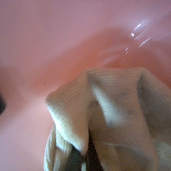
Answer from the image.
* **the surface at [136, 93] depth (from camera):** 2.8 inches
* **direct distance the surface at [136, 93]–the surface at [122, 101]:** 0.5 inches
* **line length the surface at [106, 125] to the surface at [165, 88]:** 2.0 inches
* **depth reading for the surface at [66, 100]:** 2.8 inches
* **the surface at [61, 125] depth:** 2.8 inches
